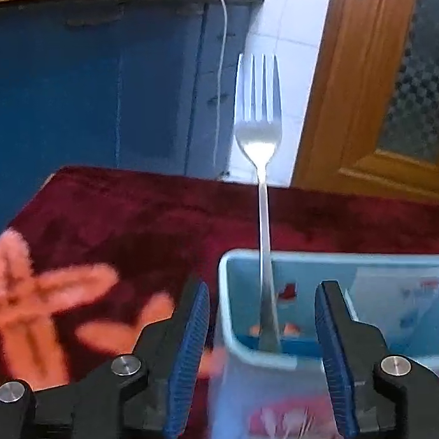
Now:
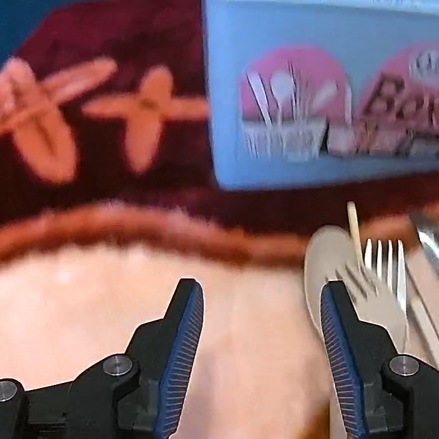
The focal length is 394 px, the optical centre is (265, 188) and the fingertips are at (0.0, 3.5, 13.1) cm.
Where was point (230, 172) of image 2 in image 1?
out of view
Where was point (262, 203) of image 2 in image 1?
out of view
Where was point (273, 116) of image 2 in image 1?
[280, 437]
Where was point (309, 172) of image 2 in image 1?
out of view
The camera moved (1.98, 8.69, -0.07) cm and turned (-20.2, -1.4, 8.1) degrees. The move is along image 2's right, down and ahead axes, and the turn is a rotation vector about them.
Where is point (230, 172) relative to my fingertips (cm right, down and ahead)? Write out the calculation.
Same point in image 1: out of view, so can't triangulate
Estimated depth ≈ 22.2 cm
Right of the camera = (x - centre x) * depth / focal length = (230 - 265) * 22.2 / 394 = -2.0 cm
Down from the camera = (y - centre y) * depth / focal length = (172 - 188) * 22.2 / 394 = -0.9 cm
From the fingertips = (right, down, depth) - fingertips = (-2.0, -0.9, 22.2) - (0.0, 3.5, 13.1) = (-2.0, -4.4, 9.1) cm
If I closed now, would that point be between the fingertips? no
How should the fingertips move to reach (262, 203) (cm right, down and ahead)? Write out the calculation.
Same point in image 1: out of view, so can't triangulate
Estimated depth ≈ 21.9 cm
Right of the camera = (x - centre x) * depth / focal length = (262 - 265) * 21.9 / 394 = -0.2 cm
Down from the camera = (y - centre y) * depth / focal length = (203 - 188) * 21.9 / 394 = 0.8 cm
From the fingertips = (right, down, depth) - fingertips = (-0.2, 0.8, 21.9) - (0.0, 3.5, 13.1) = (-0.2, -2.7, 8.8) cm
If I closed now, would that point be between the fingertips? no
